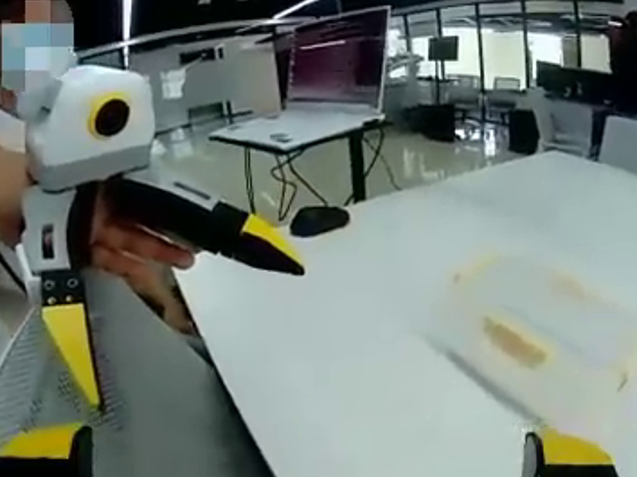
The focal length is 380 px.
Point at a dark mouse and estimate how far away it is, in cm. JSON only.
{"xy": [312, 220], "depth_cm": 61.2}
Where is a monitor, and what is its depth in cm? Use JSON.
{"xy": [337, 51], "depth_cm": 79.6}
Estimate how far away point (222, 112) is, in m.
5.079
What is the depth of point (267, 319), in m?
0.424
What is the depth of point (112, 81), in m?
0.179
